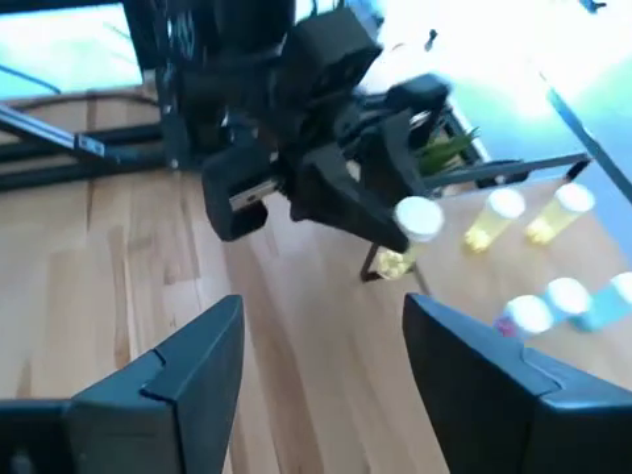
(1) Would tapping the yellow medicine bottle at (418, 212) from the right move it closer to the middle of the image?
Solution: yes
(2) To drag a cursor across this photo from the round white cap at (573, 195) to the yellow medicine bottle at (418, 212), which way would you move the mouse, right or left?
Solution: left
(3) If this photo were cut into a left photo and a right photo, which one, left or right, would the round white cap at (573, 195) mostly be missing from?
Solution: left
